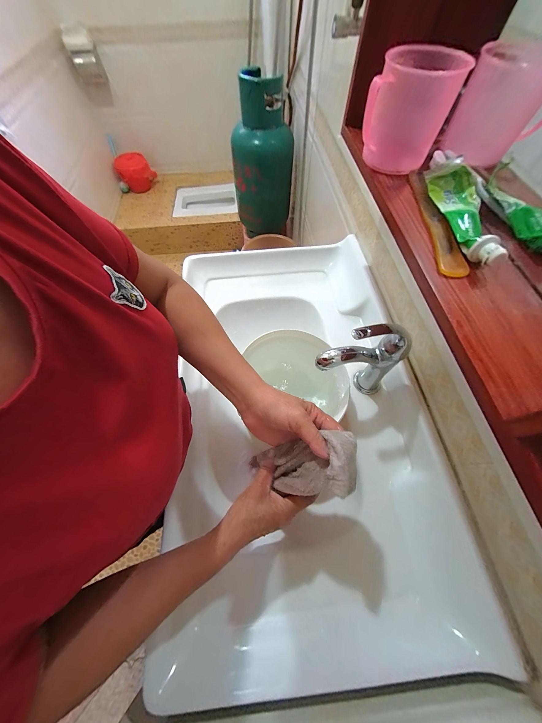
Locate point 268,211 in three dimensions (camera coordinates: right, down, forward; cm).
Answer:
(-1.4, -82.5, 129.1)

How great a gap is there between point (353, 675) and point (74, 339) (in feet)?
1.63

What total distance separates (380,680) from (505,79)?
0.73 meters

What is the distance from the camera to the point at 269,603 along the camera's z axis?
0.35 meters

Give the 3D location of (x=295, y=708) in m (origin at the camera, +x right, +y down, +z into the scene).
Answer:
(0.032, 0.443, 0.300)

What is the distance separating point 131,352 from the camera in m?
0.20

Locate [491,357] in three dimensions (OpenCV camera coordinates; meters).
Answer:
(0.187, -0.004, 0.198)

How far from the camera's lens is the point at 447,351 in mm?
367

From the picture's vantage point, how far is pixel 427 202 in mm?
291

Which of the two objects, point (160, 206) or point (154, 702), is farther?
point (160, 206)

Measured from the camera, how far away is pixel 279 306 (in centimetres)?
63.0

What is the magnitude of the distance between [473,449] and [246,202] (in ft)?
4.84

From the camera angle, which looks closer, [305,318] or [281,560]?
[281,560]

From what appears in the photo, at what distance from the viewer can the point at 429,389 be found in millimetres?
419

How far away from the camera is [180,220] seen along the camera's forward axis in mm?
1737

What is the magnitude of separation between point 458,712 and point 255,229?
1730 mm

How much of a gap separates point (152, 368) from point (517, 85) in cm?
51.0

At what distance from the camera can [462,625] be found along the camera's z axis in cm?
31.3

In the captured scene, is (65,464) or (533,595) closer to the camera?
(65,464)

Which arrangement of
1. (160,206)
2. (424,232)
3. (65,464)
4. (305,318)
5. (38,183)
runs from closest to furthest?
(65,464) < (38,183) < (424,232) < (305,318) < (160,206)

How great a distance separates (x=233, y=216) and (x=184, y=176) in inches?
25.81

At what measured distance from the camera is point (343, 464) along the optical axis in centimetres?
23.6

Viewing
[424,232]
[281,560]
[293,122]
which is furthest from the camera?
[293,122]
